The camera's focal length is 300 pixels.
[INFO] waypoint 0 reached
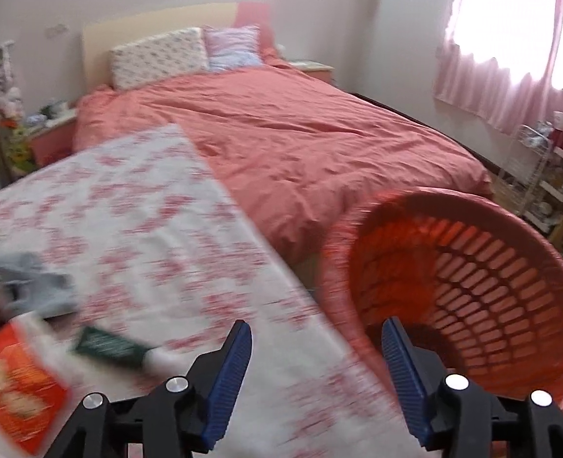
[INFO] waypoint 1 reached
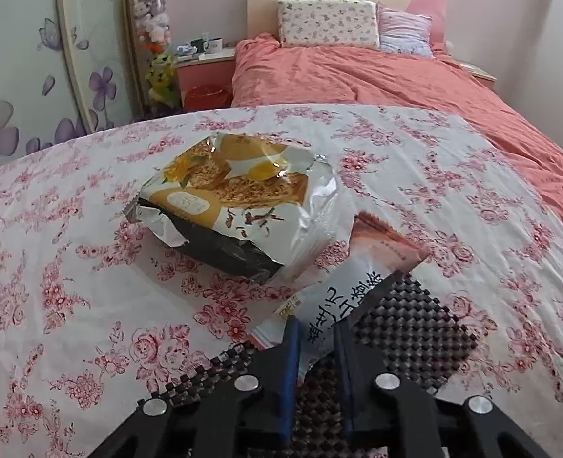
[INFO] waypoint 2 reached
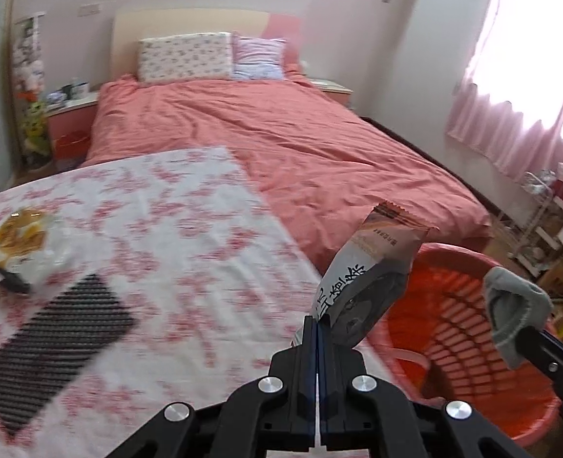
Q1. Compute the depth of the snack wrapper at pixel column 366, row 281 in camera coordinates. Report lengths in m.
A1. 0.11 metres

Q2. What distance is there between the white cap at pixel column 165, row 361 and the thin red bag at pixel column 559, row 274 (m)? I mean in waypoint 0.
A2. 0.37 metres

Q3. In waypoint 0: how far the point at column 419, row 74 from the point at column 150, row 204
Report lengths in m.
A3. 2.84 metres

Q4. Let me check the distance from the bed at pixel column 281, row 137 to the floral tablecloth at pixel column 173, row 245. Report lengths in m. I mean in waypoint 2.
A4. 1.04 metres

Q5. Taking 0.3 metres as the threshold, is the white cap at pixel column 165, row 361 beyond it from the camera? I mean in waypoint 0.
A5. no

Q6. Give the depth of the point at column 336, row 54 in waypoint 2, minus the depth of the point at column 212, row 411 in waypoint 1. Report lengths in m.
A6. 2.48 metres

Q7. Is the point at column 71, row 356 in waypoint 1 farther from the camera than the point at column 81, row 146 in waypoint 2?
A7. no

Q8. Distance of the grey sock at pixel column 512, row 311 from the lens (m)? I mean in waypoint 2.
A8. 0.15 metres

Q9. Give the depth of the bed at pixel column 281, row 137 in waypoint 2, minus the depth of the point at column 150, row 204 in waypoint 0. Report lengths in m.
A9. 0.97 metres

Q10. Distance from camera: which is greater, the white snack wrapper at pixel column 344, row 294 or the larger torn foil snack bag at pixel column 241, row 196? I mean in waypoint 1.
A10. the larger torn foil snack bag

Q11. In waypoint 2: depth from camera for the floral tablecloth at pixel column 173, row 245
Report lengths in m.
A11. 0.29 metres

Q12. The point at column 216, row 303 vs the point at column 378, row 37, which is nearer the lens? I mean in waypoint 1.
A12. the point at column 216, row 303

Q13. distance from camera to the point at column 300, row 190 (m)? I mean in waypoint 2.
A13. 0.88 metres

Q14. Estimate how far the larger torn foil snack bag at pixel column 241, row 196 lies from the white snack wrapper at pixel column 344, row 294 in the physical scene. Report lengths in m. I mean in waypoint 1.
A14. 0.08 metres

